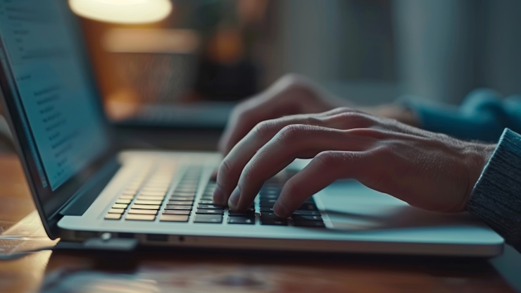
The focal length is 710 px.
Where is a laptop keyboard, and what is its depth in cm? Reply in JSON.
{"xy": [203, 206], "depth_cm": 37.8}
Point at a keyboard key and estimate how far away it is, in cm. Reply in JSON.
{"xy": [309, 224], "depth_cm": 35.6}
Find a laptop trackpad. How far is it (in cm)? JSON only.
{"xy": [378, 210], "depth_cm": 38.5}
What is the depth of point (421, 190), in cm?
37.4
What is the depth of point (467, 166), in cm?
38.7
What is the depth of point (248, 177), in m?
0.37
